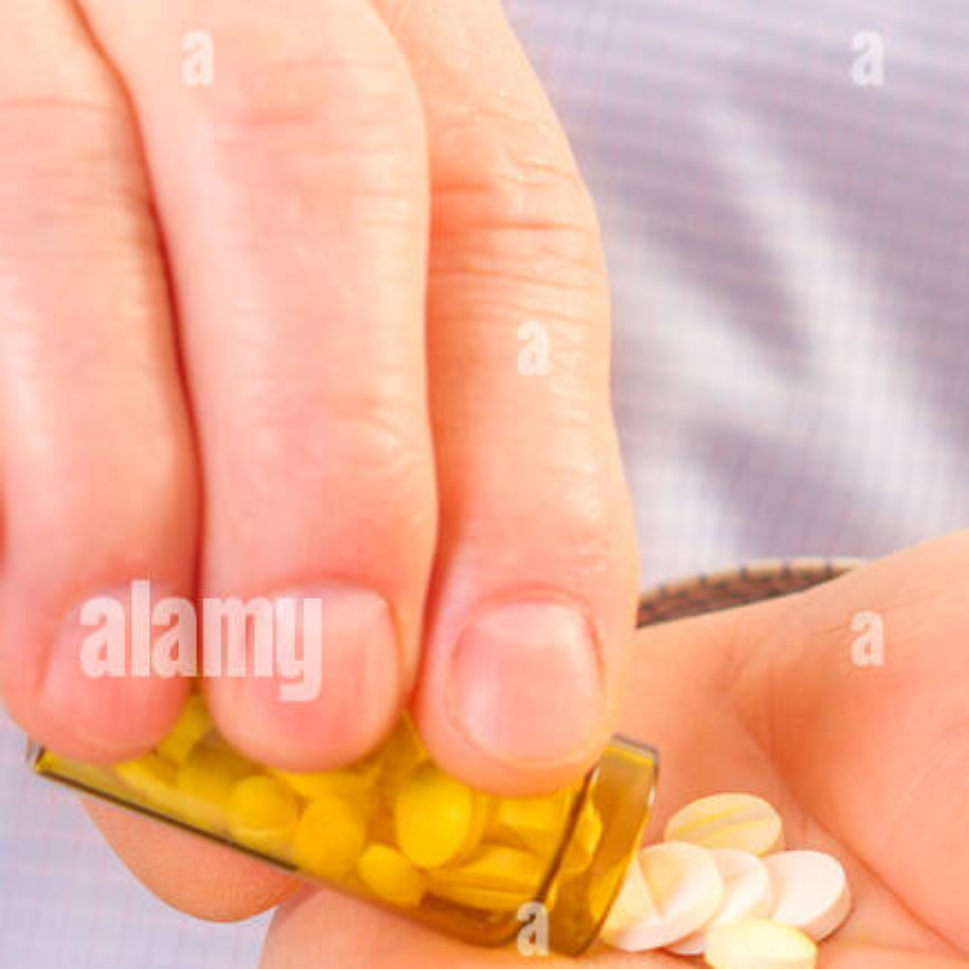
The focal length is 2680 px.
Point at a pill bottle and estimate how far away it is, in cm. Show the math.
Pixel: (403, 829)
Edges: (30, 760), (628, 865)
Size in the image = sqrt((628 - 30)^2 + (865 - 760)^2) = 607 px
Physical size ≈ 5.0 cm
Distance = focal length * physical size / size in the image = 2680 * 5.0 / 607 = 22.1 cm
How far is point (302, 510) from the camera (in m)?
0.186
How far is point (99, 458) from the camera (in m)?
0.187
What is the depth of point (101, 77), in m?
0.193
